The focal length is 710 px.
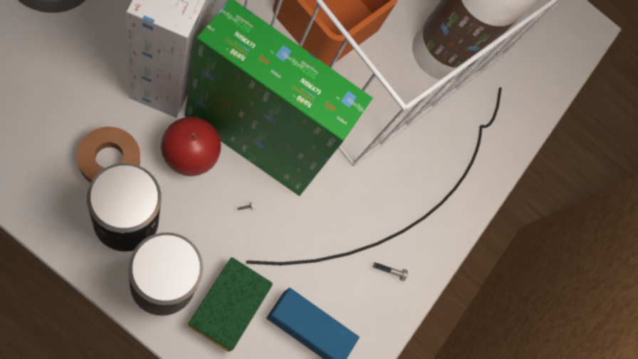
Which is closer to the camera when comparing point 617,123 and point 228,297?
point 228,297

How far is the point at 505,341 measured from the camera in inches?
51.78

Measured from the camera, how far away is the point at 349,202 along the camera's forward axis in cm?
90.3

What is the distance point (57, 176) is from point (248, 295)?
0.860 feet

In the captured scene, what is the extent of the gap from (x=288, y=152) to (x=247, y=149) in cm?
8.2

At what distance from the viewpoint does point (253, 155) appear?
33.95 inches

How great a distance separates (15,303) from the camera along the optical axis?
143.2 centimetres

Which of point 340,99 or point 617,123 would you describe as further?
point 617,123

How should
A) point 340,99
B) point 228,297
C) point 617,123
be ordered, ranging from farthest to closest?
point 617,123
point 228,297
point 340,99

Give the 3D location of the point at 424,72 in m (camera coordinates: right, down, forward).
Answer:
(0.145, -0.148, 0.983)

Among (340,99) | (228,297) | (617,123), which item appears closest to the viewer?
(340,99)

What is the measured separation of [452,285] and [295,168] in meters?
0.94

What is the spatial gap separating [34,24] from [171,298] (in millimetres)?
402

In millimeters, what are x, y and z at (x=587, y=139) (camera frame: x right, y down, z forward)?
(706, -104, 1871)

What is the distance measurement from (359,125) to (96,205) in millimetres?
366

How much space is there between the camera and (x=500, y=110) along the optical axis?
99.5 centimetres

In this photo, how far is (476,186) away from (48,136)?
54.3 centimetres

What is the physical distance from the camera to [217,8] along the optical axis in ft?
2.74

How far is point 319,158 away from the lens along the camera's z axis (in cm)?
76.2

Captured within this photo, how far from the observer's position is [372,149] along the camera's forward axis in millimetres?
924

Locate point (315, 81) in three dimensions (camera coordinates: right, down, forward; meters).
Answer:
(-0.004, -0.097, 0.706)

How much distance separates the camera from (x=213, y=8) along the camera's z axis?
797 mm
